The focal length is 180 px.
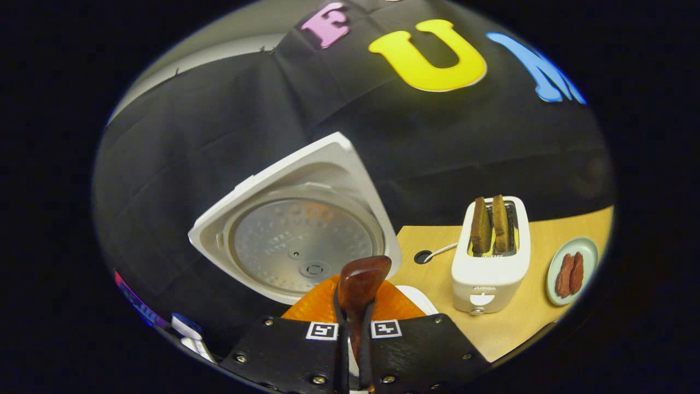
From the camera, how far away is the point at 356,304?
8.5 cm

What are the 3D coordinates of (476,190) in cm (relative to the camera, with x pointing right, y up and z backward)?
(38.0, 3.4, -43.8)

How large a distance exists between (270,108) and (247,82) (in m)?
0.164

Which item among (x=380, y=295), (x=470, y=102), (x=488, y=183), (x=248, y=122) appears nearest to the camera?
(x=380, y=295)

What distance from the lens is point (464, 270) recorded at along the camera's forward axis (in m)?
0.190

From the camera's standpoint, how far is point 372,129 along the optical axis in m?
0.544

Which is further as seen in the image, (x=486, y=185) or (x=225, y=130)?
(x=225, y=130)

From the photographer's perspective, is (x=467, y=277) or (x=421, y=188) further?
(x=421, y=188)

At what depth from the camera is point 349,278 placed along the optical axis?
83mm

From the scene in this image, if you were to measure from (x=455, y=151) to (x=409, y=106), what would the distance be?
0.198 meters

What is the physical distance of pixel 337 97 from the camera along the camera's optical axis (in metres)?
0.539

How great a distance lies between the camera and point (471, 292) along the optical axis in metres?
0.177

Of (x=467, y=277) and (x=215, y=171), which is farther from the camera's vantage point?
(x=215, y=171)

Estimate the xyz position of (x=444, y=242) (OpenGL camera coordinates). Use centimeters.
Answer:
(27.6, -14.1, -45.6)

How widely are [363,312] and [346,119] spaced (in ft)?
2.082

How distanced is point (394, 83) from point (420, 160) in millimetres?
288

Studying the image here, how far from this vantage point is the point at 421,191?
22.19 inches

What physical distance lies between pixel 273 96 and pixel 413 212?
0.688 m

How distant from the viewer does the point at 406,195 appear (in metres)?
0.607

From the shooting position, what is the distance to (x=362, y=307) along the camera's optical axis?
86mm

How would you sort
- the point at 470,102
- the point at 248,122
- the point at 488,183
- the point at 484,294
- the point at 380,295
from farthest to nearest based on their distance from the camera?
the point at 248,122
the point at 488,183
the point at 470,102
the point at 484,294
the point at 380,295

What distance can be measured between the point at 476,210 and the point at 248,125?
0.678 meters

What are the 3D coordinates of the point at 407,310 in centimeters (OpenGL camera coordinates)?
(3.2, -7.2, -8.0)
